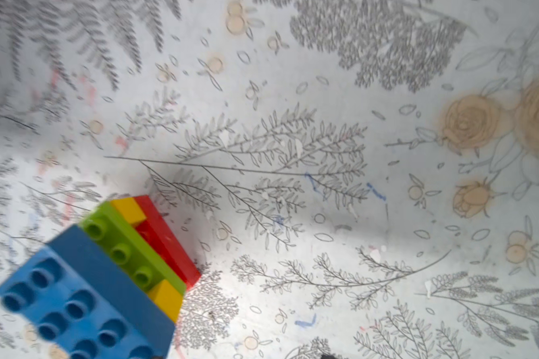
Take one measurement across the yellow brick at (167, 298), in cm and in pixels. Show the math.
True size ≈ 1.7 cm
Opposite edges: (154, 286), (179, 310)
Size in pixels = √((179 − 154)² + (310 − 286)²) = 35 px
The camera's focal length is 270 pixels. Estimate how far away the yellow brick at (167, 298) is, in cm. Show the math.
Depth = focal length × true size / size in pixels = 270 × 1.7 / 35 = 13.1 cm
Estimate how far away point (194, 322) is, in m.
0.19
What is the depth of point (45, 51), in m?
0.18
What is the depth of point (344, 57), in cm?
15.4
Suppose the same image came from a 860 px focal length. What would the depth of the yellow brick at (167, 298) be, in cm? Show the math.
Depth = focal length × true size / size in pixels = 860 × 1.7 / 35 = 41.8 cm
